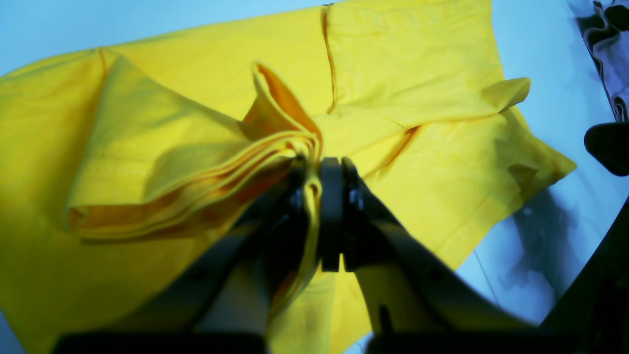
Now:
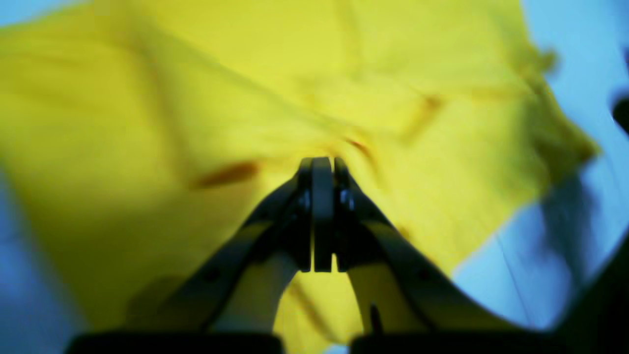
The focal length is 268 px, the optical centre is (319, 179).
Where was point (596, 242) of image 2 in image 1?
[575, 256]
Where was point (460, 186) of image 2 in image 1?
[437, 207]
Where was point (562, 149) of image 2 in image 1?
[535, 168]
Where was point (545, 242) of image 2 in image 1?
[523, 259]
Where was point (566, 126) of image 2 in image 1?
[538, 146]
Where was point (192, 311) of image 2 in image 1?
on the gripper
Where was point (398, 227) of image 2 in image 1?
hidden
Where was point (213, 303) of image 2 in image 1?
on the gripper
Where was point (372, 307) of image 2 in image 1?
on the gripper
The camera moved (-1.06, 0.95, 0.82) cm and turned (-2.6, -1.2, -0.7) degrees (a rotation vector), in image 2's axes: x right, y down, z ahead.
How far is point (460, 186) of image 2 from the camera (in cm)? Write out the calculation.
In image 1: (437, 207)
Lens distortion: small
Without the rotation = (437, 207) rotated by (2.6, 1.2, 0.7) degrees = (443, 196)
Parallax in x = 443 - 460 = -17 px
Pixels from centre = 443 - 319 = 124 px
Depth = (focal length × move right - pixels from centre × move ahead) / parallax = (268 × (-1.06) - 124 × 0.82) / (-17) = (-284.08 - 101.68) / (-17) = -385.76 / (-17) = 22.7 cm
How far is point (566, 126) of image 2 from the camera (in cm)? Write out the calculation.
In image 1: (538, 146)
Lens distortion: small
Without the rotation = (538, 146) rotated by (2.6, 1.2, 0.7) degrees = (549, 136)
Parallax in x = 549 - 566 = -17 px
Pixels from centre = 549 - 319 = 230 px
Depth = (focal length × move right - pixels from centre × move ahead) / parallax = (268 × (-1.06) - 230 × 0.82) / (-17) = (-284.08 - 188.6) / (-17) = -472.68 / (-17) = 27.8 cm
